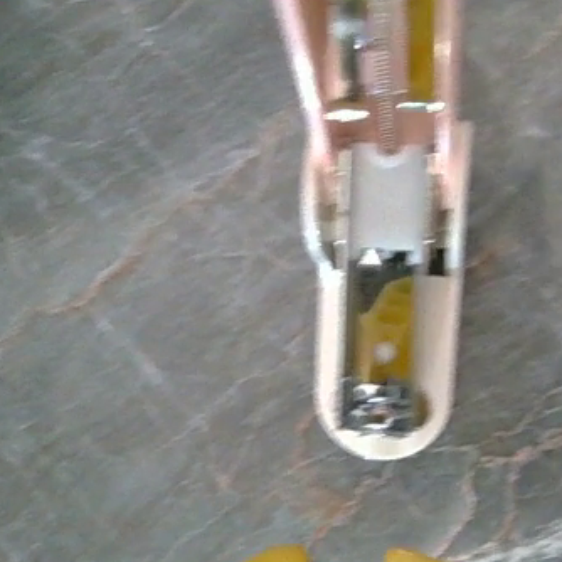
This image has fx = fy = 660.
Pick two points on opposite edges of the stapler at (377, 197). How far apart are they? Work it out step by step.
True size ≈ 2.8 cm
Edge pixels: (301, 200), (467, 194)
Apparent size = √((467 - 301)² + (200 - 194)²) = 166 px
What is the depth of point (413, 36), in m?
0.093
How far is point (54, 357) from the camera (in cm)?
15.3
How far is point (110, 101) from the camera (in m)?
0.141
